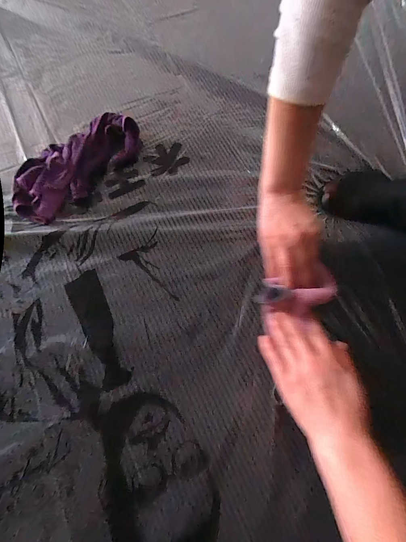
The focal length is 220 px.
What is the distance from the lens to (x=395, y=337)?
1.283ft

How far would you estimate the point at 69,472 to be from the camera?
0.277 meters

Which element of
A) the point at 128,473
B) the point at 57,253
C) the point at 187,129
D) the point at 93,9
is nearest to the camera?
the point at 128,473

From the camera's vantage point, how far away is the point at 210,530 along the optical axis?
0.264 meters

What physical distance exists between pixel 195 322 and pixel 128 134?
0.340 meters

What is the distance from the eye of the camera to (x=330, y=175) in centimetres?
41.1

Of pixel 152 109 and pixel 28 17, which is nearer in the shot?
pixel 152 109

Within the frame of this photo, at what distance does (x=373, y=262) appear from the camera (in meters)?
0.409

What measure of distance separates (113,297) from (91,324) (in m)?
0.048

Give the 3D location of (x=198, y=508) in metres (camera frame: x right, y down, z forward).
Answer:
(-0.005, 0.282, 0.268)

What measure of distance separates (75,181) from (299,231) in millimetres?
362

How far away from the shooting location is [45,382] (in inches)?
12.07

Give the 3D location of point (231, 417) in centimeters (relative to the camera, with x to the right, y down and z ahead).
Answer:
(3.7, 19.4, 29.9)

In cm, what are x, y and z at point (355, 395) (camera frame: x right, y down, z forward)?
(16.4, 13.4, 24.2)

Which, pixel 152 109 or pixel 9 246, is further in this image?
pixel 152 109

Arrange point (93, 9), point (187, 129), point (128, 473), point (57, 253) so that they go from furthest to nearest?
point (93, 9) → point (187, 129) → point (57, 253) → point (128, 473)

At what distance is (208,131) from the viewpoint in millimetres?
423

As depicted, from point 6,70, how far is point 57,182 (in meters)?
0.328

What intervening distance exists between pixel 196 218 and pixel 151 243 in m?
0.084

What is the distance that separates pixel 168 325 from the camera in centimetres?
32.8

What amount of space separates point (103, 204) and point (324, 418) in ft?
1.380

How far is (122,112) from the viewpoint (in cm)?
43.2

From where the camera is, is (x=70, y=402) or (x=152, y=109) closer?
(x=70, y=402)
